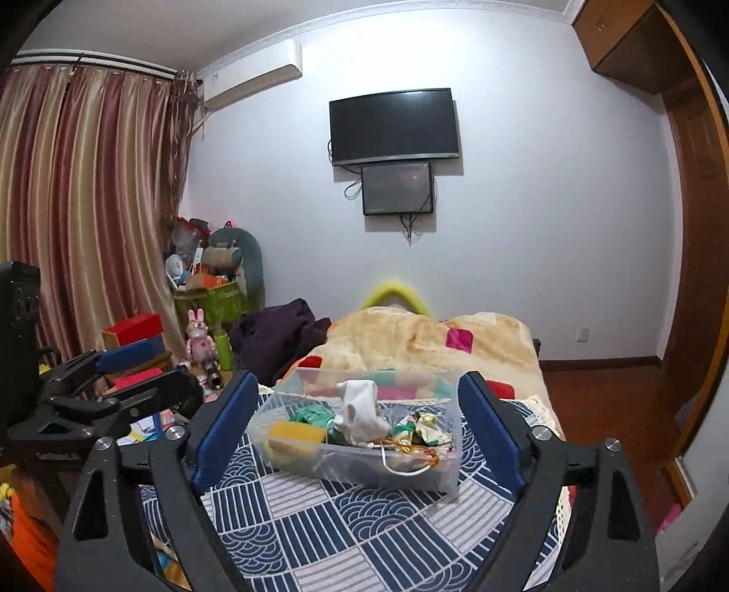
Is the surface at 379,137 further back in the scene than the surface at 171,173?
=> No.
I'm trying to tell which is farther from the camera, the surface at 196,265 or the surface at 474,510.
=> The surface at 196,265.
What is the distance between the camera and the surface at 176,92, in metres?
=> 1.41 meters.
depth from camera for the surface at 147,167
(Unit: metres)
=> 1.44 meters.
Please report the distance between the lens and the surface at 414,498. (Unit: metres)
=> 0.25 meters.
